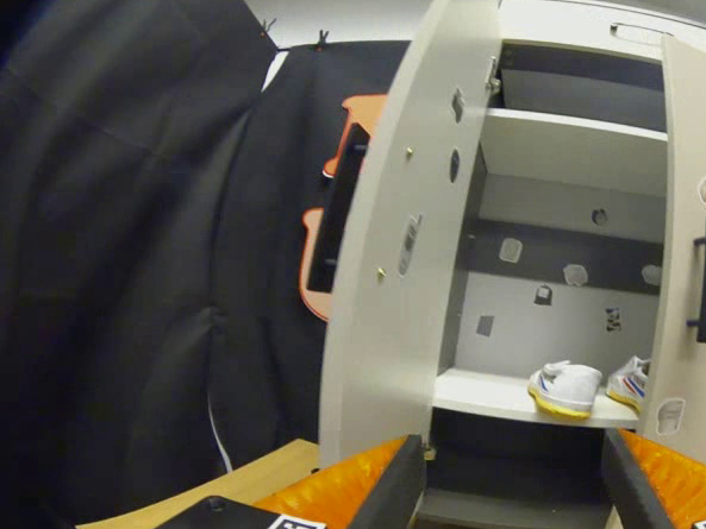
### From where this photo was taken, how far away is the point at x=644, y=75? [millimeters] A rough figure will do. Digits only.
471

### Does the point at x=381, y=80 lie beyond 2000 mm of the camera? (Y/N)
N

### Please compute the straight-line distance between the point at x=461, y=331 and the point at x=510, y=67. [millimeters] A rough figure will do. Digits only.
611

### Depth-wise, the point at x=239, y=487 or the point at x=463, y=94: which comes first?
point at x=463, y=94

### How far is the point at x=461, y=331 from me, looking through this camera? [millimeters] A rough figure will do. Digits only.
700

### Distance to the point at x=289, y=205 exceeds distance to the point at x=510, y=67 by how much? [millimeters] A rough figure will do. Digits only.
527

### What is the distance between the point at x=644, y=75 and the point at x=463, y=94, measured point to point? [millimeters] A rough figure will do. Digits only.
429

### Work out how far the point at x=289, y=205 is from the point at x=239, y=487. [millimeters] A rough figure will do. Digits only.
862

